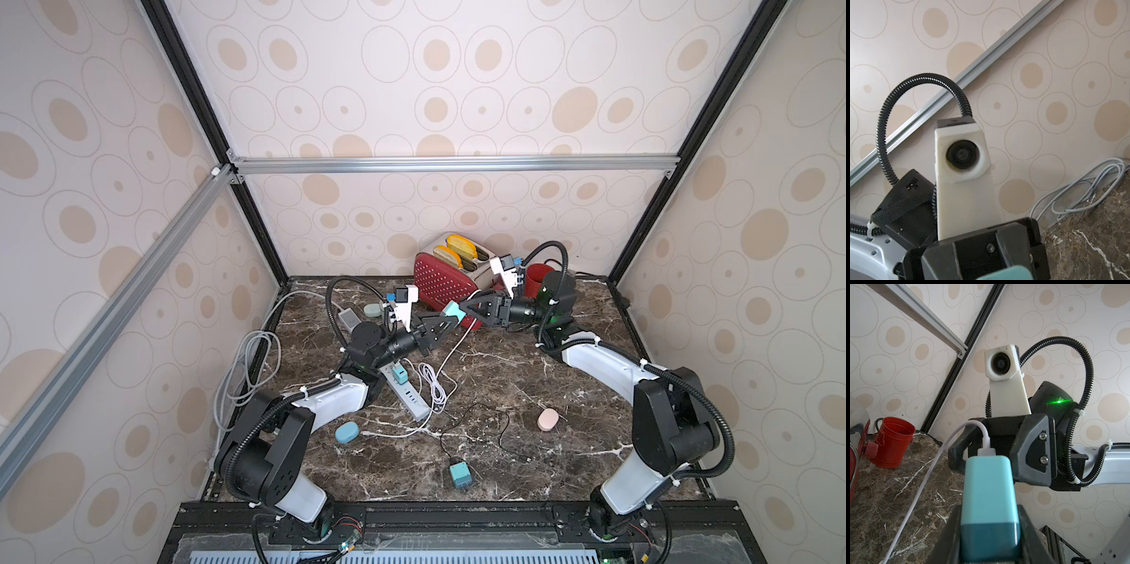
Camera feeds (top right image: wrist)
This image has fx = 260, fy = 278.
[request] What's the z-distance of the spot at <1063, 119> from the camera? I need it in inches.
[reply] 27.3 in
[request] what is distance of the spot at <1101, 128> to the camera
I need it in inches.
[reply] 27.3 in
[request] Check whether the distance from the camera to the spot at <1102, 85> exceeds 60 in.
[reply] Nope
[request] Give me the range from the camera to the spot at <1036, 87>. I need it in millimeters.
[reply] 678 mm
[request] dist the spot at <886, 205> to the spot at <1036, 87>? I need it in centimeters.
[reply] 50.9 cm
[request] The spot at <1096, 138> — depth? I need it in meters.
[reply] 0.701 m
